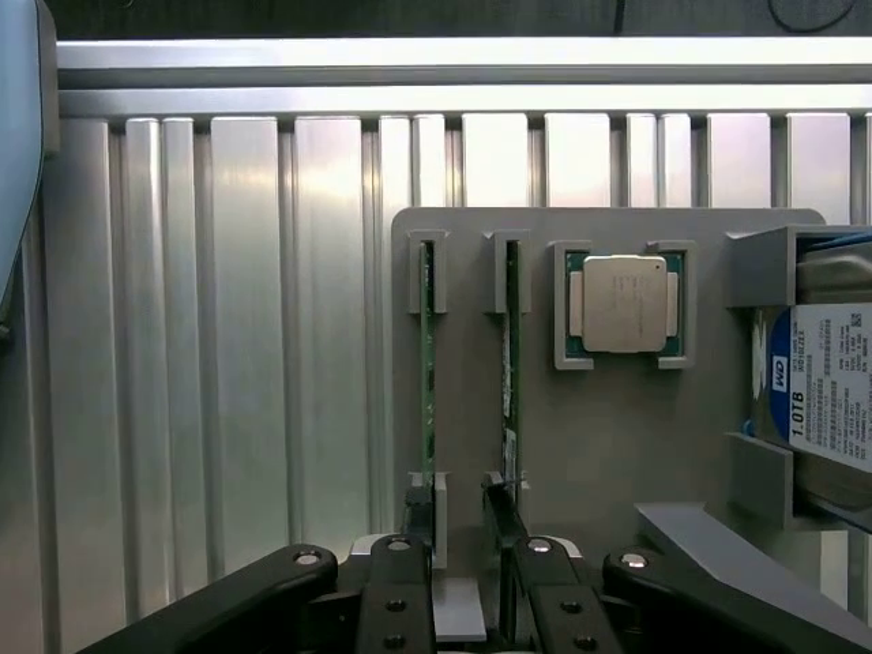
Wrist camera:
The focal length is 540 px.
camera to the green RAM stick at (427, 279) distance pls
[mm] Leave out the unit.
229
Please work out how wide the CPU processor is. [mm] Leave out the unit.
51
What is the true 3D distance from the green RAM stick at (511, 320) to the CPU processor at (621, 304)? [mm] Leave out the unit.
51
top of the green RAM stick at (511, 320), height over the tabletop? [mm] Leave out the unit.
26
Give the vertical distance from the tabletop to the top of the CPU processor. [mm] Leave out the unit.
17
